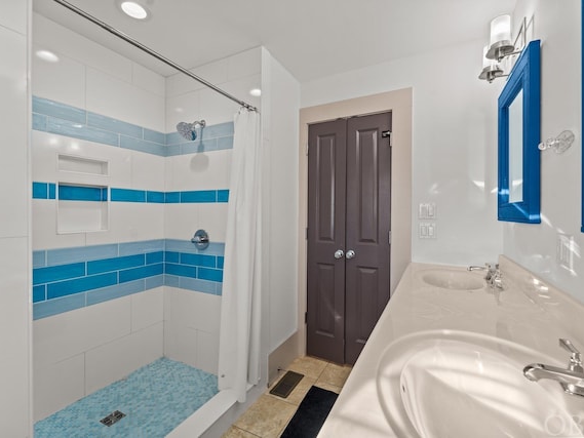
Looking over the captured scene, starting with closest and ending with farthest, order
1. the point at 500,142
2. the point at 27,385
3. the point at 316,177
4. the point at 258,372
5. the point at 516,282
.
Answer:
the point at 27,385
the point at 516,282
the point at 500,142
the point at 258,372
the point at 316,177

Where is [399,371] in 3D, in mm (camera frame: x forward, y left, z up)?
(572, -233, -329)

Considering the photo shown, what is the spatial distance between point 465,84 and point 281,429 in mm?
2389

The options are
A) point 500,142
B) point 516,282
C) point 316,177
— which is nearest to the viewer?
point 516,282

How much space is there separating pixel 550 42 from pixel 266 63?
154 centimetres

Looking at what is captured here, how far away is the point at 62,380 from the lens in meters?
1.70

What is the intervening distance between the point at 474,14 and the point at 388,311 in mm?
1726

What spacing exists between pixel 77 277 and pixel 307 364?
68.7 inches

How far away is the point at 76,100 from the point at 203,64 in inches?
36.5

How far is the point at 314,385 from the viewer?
6.27 ft

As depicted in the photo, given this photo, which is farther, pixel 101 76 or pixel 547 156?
pixel 101 76

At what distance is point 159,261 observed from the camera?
234 cm

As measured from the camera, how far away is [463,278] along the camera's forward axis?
1.58 metres

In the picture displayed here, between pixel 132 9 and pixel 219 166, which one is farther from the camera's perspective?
pixel 219 166

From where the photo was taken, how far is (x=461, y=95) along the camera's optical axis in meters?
1.73

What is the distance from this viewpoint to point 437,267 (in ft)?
5.62

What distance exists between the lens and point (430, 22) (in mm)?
1567

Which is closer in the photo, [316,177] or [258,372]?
[258,372]

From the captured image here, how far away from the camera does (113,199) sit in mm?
1991

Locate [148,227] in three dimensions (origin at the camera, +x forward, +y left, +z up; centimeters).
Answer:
(224, 116, -7)

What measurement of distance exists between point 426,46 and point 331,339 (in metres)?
2.26

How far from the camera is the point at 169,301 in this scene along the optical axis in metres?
2.34

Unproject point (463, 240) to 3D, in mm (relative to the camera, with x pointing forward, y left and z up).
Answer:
(1722, -1125, -141)
